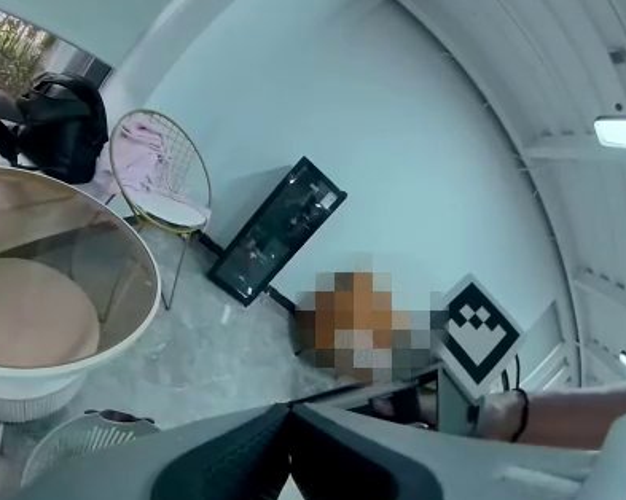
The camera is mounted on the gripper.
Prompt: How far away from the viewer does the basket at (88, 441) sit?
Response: The camera is 0.9 feet from the basket at (88, 441).

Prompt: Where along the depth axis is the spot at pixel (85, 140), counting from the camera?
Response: 1.9 feet.

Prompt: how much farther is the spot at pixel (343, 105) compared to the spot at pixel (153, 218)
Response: 3.6 feet.

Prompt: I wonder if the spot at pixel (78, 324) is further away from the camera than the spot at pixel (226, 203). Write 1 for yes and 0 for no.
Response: 0

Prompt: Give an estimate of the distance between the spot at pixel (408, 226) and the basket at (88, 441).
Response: 7.8 feet

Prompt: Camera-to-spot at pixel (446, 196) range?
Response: Around 6.9 feet.

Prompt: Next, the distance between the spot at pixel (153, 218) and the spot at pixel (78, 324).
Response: Approximately 1.4 feet.

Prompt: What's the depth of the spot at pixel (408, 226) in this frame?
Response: The camera is 7.0 feet from the spot at pixel (408, 226).

